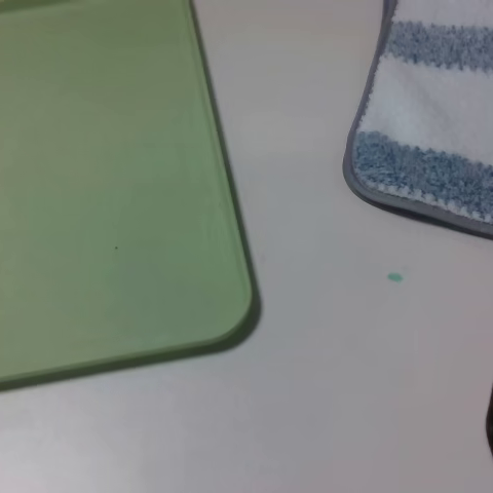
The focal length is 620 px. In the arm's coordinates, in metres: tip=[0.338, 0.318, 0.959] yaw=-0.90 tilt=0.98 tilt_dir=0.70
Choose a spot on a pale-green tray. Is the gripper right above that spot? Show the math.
Pale-green tray: at (59, 205)
Where the gripper would land: below the image
Offset right in the image ≈ -0.121 m
Offset up in the image ≈ 0.234 m
Image right, in the arm's axes = (cos(yaw), sin(yaw)) = (cos(-0.90), sin(-0.90)) = (0.622, -0.783)
Image up, in the arm's axes = (-sin(yaw), cos(yaw)) = (0.783, 0.622)
Move = offset right × image right + offset up × image up = -0.121 × (0.622, -0.783) + 0.234 × (0.783, 0.622) = (0.108, 0.240) m
New position = tip + move = (0.338, 0.318) + (0.108, 0.240) = (0.446, 0.558) m
Length of the move = √(0.108² + 0.240²) = 0.263 m
Lined up (within 0.02 m)? 0.263 ≥ 0.02, so no
